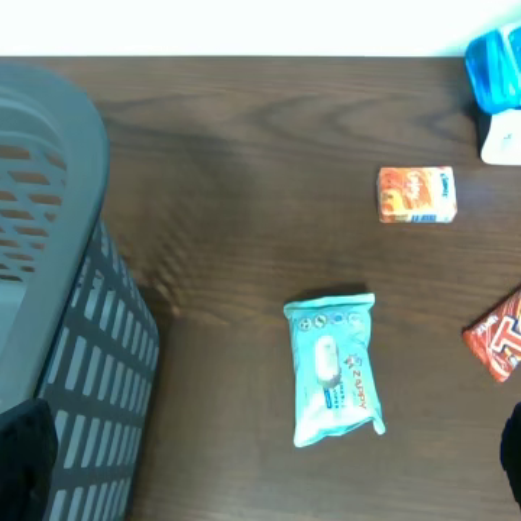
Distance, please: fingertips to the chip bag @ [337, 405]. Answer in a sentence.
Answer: The gap from the gripper tips to the chip bag @ [337, 405] is around 314 millimetres.
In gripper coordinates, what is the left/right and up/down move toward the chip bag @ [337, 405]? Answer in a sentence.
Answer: To line the gripper up with the chip bag @ [337, 405] in its own frame, it should move 53 millimetres to the right and 209 millimetres down.
